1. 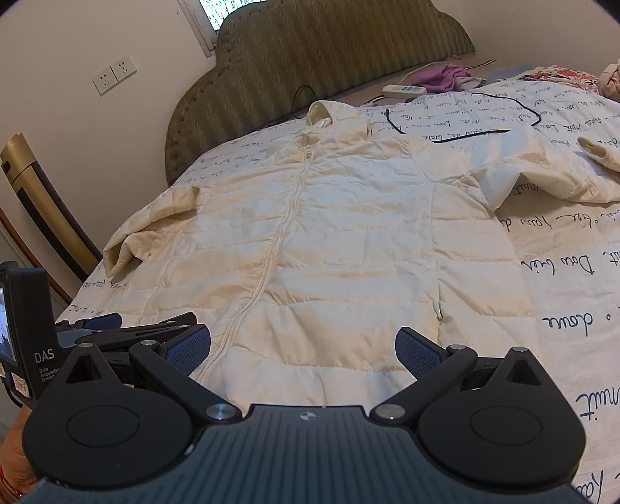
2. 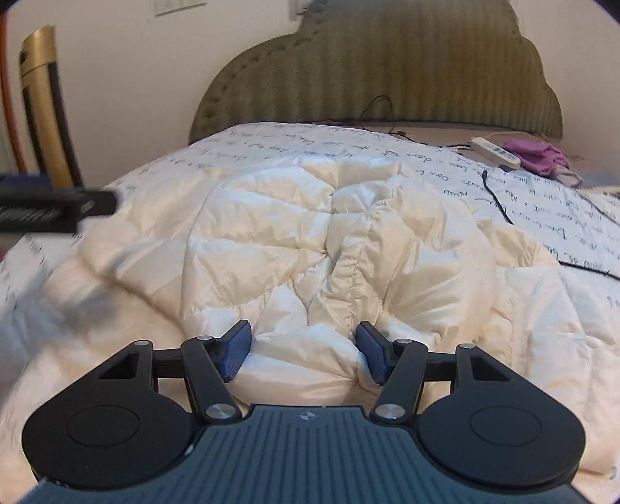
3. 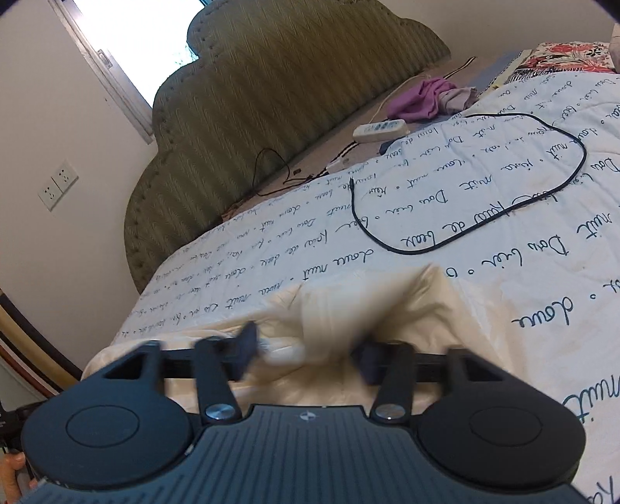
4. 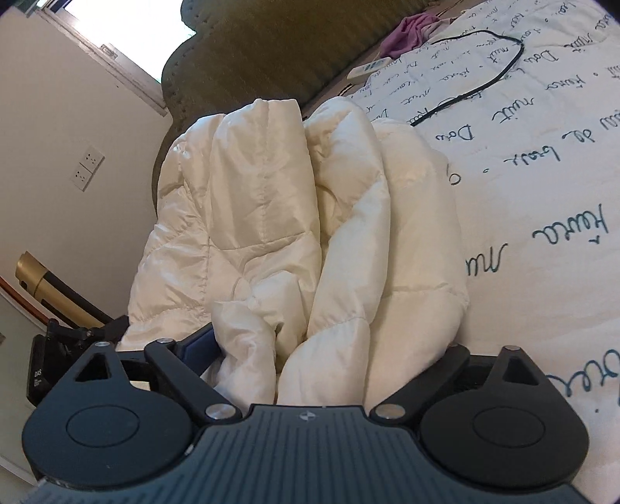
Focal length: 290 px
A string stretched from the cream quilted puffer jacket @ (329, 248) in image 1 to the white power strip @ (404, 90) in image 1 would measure 88.2 cm.
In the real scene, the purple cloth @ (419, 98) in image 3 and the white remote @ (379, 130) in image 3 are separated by 16.2 cm, point to point.
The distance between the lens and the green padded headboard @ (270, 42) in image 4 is 94.2 cm.
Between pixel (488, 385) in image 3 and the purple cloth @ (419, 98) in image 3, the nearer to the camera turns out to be pixel (488, 385) in image 3.
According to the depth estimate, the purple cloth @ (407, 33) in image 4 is 59.5 cm from the camera.
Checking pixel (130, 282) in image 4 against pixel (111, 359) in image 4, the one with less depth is pixel (111, 359) in image 4.
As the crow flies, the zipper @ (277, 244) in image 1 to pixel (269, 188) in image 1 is 16.8 cm.
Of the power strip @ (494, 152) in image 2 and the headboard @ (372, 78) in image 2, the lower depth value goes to the power strip.
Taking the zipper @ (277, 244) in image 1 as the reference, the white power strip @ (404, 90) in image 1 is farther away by 51.3 cm.
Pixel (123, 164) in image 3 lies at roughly 86.6 cm from the camera.
